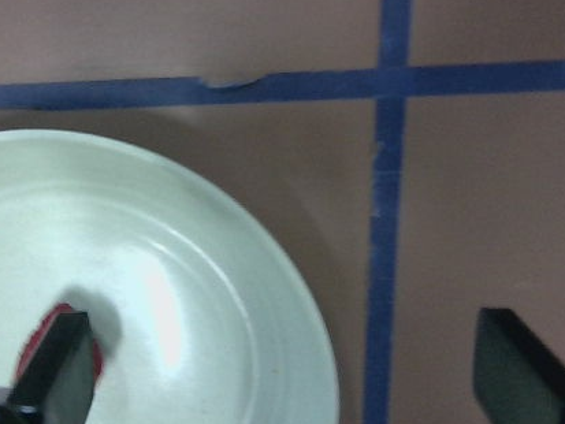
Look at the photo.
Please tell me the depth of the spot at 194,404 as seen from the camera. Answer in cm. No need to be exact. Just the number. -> 25
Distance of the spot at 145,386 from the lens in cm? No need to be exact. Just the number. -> 25
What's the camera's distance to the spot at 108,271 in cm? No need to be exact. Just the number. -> 23
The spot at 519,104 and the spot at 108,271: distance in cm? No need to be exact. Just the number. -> 15
